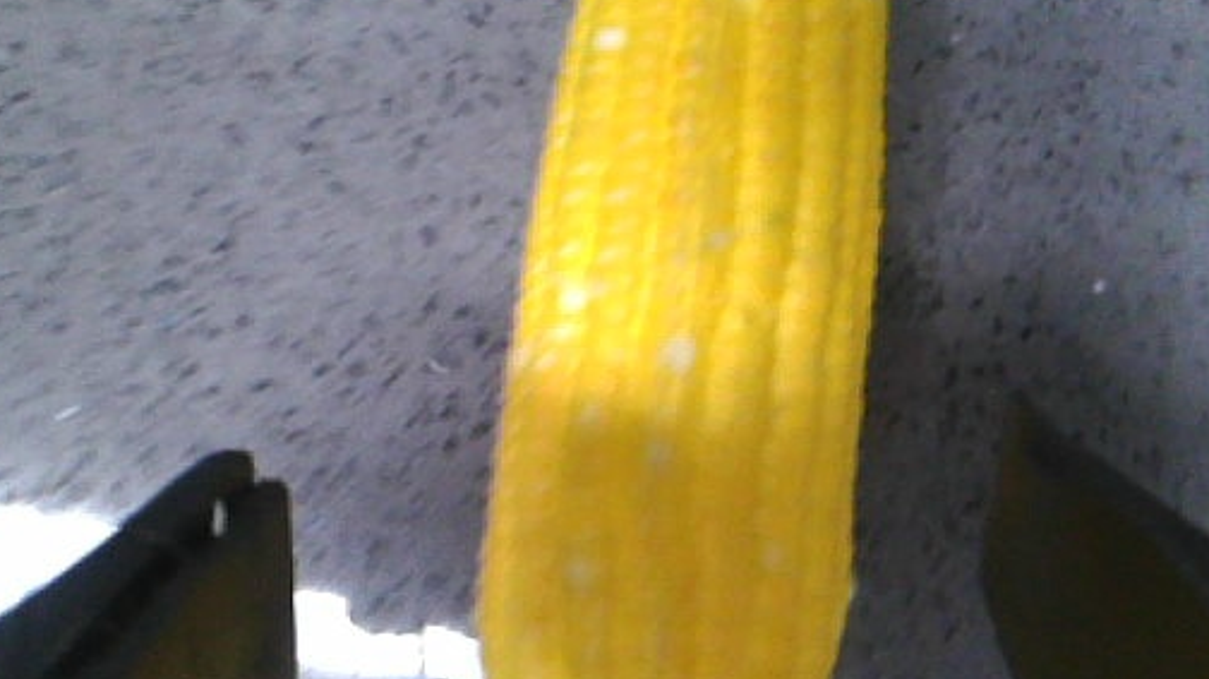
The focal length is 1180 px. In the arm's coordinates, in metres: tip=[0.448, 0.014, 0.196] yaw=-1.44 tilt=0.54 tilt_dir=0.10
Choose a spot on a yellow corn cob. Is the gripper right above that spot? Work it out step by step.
Yellow corn cob: at (670, 567)
Spot straight below the gripper: (634, 506)
Offset right in the image ≈ 0.004 m
Offset up in the image ≈ -0.008 m
Image right, in the arm's axes = (cos(yaw), sin(yaw)) = (cos(-1.44), sin(-1.44)) = (0.130, -0.991)
Image up, in the arm's axes = (-sin(yaw), cos(yaw)) = (0.991, 0.130)
Move = offset right × image right + offset up × image up = 0.004 × (0.130, -0.991) + (-0.008) × (0.991, 0.130) = (-0.007, -0.005) m
New position = tip + move = (0.448, 0.014) + (-0.007, -0.005) = (0.441, 0.009) m
Length of the move = √((-0.007)² + (-0.005)²) = 0.009 m
Lined up (within 0.02 m)? 0.009 < 0.02, so yes
